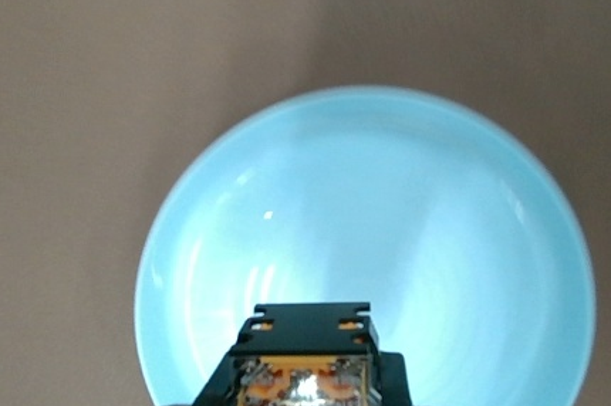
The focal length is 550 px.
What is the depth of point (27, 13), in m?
0.226
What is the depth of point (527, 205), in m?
0.227
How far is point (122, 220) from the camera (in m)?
0.235
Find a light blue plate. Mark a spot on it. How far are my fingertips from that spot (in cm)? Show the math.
Where the fingertips would meet: pixel (310, 401), depth ≈ 16.4 cm
Light blue plate: pixel (387, 198), depth ≈ 22.9 cm
Ahead = object depth - fingertip depth = 22.9 - 16.4 = 6.5 cm
Right of the fingertips ≈ 2.8 cm
Down from the fingertips ≈ -6.0 cm
Distance = √(ahead² + right² + down²) = √(6.5² + 2.8² + (-6.0)²) = 9.3 cm
